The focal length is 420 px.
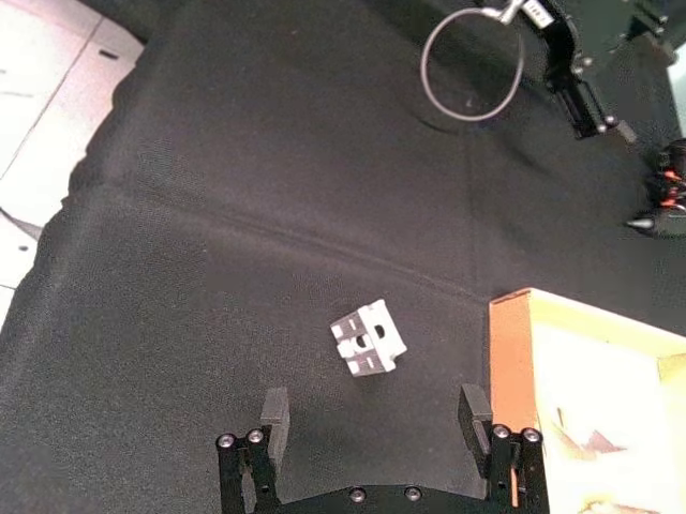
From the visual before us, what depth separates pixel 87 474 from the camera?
0.182m

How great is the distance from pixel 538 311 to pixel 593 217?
17.0cm

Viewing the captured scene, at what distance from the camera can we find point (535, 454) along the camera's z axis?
0.422 ft

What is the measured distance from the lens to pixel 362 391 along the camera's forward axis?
9.79 inches

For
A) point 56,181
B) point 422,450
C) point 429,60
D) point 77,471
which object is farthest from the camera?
point 56,181

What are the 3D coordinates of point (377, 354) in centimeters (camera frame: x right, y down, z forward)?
(1.8, 5.0, 21.6)

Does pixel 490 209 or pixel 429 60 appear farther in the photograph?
pixel 429 60

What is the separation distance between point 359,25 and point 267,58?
0.100 meters

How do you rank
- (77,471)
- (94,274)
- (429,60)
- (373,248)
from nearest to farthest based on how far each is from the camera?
(77,471)
(94,274)
(373,248)
(429,60)

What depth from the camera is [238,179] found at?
0.258 metres

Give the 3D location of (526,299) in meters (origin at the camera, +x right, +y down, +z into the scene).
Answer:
(0.121, 0.027, 0.275)

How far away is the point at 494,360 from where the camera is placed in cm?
28.6

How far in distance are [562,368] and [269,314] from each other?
0.766ft

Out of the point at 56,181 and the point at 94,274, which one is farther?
the point at 56,181

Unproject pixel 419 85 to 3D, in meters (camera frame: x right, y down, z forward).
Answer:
(0.066, -0.147, 0.358)

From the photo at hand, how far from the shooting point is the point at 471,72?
0.394 metres

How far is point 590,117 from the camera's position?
0.282 m

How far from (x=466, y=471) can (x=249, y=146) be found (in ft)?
0.808

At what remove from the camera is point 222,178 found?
254 mm

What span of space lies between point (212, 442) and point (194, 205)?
12.8cm

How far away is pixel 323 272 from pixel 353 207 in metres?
0.054

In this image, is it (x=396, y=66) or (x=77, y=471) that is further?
(x=396, y=66)

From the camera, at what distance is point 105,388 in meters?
0.195
